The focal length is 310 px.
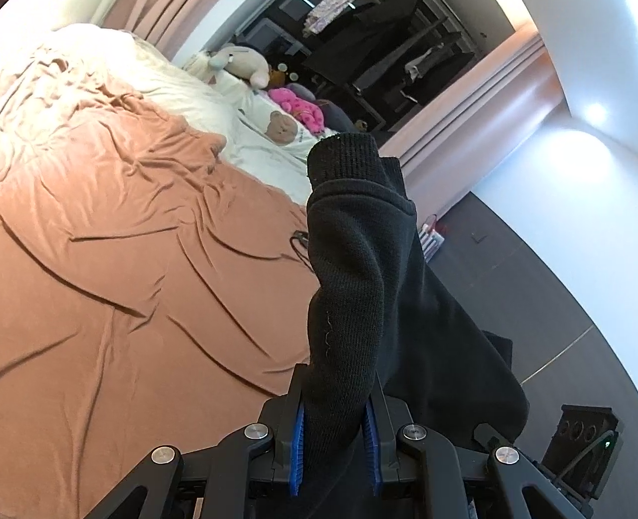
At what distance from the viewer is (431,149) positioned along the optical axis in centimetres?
167.0

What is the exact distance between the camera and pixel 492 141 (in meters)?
1.72

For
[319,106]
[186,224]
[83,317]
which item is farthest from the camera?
[319,106]

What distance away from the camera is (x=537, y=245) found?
4.877 ft

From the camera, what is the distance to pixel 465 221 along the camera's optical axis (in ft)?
6.40

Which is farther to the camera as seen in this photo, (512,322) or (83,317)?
(512,322)

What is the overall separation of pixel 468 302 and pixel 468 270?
0.711ft

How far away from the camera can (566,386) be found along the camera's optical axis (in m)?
1.03

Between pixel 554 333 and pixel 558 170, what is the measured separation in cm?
111.3

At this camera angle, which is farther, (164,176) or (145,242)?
(164,176)

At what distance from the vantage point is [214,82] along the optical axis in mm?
1366

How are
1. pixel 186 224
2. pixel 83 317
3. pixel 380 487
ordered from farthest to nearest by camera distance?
pixel 186 224
pixel 83 317
pixel 380 487

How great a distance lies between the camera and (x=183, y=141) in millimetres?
817

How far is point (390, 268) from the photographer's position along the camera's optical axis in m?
0.11

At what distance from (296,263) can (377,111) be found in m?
2.02

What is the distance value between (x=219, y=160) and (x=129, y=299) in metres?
0.65

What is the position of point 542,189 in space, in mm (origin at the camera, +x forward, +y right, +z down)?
(1585, 1442, -503)

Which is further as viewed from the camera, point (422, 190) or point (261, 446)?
point (422, 190)

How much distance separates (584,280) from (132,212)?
75.01 inches

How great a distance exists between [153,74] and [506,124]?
2.04m

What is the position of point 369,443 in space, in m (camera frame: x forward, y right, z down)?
(0.078, 0.015, 0.054)

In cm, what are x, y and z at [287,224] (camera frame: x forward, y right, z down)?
(93.5, -9.5, -10.7)

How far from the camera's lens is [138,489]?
49 mm
